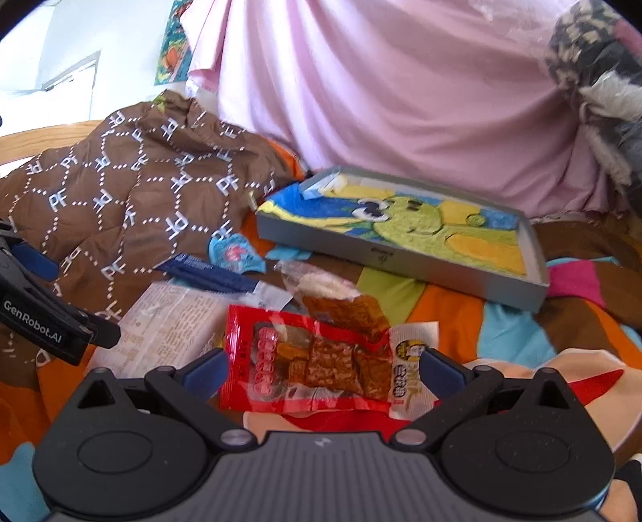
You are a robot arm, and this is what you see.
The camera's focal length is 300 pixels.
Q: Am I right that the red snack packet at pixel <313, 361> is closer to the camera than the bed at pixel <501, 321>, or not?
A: Yes.
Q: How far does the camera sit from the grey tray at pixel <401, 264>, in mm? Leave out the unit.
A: 301
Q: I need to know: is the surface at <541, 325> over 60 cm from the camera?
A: No.
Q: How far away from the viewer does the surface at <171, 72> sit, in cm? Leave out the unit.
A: 65.3
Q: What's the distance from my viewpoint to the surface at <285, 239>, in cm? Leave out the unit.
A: 36.3
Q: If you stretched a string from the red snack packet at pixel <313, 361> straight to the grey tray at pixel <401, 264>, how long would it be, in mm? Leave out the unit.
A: 144
